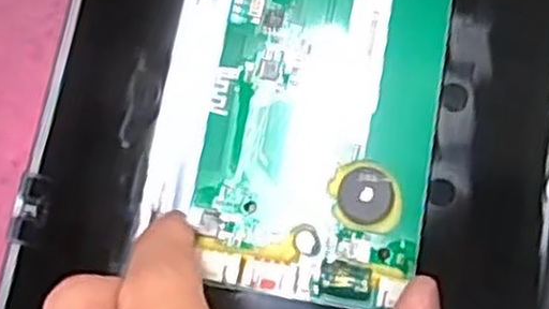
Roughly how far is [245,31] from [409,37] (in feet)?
0.147

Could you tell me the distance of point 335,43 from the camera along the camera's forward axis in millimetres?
232

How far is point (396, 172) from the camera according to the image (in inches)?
8.86

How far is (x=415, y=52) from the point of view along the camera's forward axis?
0.759 feet

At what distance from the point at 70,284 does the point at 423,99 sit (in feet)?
0.333

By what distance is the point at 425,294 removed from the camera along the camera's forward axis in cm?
20.6

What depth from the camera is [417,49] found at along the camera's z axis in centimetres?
23.1

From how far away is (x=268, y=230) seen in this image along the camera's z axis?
223 mm

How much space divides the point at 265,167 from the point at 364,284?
40 millimetres

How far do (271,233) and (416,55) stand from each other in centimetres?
6.2

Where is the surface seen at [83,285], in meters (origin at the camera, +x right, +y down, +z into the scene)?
(-0.041, 0.028, 0.191)

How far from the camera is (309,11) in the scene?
9.22 inches

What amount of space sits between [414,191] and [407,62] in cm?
3.5

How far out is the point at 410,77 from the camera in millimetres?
230

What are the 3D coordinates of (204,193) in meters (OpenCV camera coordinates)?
(-0.018, 0.010, 0.228)

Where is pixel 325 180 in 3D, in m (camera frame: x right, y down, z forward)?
(0.013, 0.007, 0.226)

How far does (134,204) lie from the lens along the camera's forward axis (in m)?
0.238
